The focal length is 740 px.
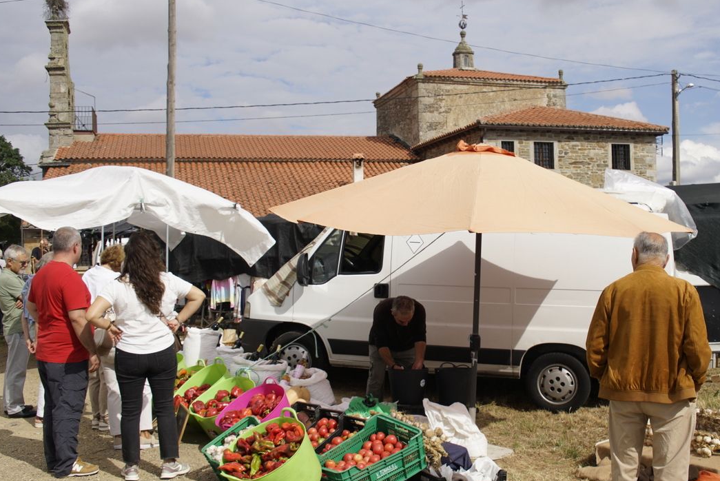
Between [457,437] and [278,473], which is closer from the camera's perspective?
[278,473]

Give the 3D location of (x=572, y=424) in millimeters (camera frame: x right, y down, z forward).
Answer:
(2120, 1844, 7169)

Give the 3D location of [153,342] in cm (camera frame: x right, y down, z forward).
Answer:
(-141, 71, 523)

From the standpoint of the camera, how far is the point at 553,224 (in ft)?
18.1

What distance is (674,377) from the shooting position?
3.82m

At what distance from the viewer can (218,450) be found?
16.8 feet

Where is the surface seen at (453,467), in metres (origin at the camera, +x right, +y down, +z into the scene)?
(0.66, 1.61, 5.17)

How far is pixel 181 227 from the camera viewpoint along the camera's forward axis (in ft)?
31.5

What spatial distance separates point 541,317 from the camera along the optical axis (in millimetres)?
7659

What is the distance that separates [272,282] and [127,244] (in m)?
3.71

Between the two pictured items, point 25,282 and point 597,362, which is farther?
point 25,282

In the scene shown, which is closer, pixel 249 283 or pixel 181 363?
pixel 181 363

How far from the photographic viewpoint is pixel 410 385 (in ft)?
22.0

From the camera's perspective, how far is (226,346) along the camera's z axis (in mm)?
10108

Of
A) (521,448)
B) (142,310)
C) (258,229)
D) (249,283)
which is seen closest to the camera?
(142,310)

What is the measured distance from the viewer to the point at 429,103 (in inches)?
1302

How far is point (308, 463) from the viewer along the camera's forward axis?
4791 mm

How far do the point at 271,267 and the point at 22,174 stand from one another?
48.1 m

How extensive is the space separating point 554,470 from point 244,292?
367 inches

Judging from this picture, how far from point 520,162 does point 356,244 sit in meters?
2.64

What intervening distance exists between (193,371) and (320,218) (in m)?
2.24

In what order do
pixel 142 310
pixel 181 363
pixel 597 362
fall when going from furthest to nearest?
pixel 181 363 > pixel 142 310 > pixel 597 362

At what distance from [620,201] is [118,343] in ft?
14.2
